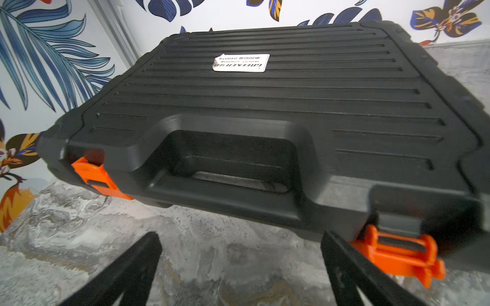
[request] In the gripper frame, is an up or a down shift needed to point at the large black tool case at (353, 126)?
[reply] Move up.
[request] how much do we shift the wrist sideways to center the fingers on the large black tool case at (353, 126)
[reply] Something like 7.4 centimeters right.
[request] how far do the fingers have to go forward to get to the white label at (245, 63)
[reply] Still 15.2 centimeters.
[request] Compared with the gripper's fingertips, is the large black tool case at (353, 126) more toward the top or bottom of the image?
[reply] The large black tool case at (353, 126) is closer to the top edge than the gripper's fingertips.
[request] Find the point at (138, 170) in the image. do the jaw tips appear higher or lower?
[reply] In the image, the jaw tips appear lower than the point at (138, 170).
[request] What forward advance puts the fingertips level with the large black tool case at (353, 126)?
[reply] Something like 4.4 centimeters.
